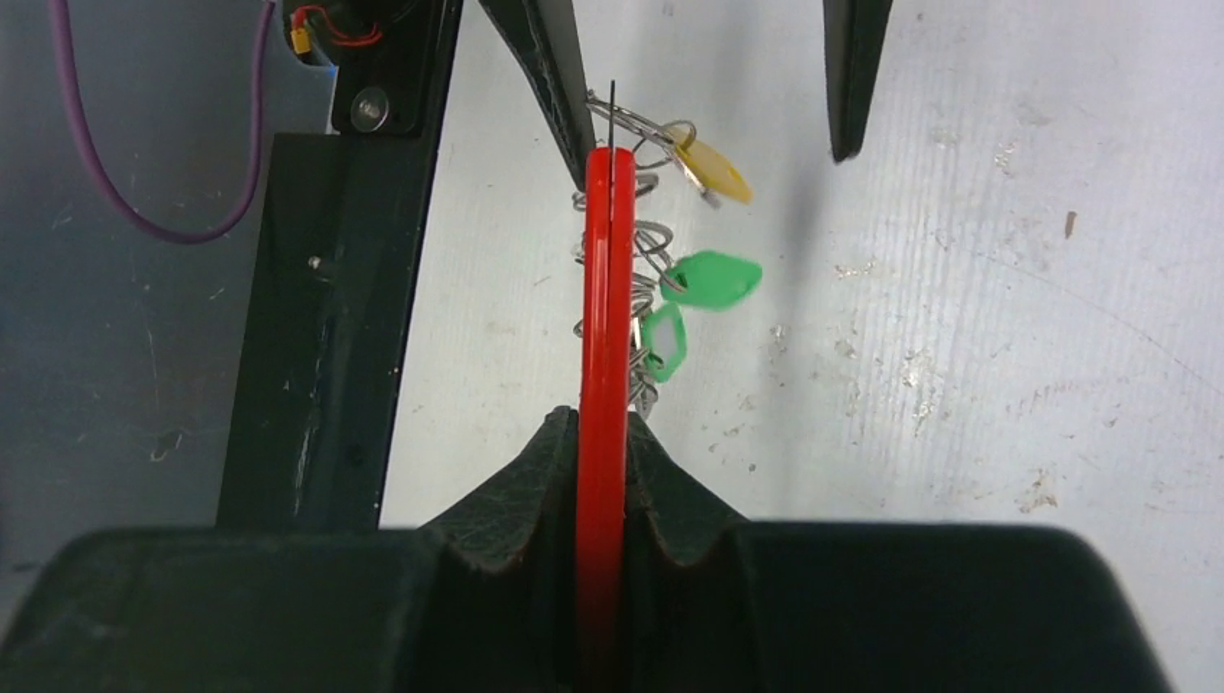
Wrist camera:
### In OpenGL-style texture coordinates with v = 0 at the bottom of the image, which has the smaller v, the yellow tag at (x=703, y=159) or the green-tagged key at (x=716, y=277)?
The green-tagged key

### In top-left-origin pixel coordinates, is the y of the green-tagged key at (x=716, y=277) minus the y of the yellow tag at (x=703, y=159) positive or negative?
Positive

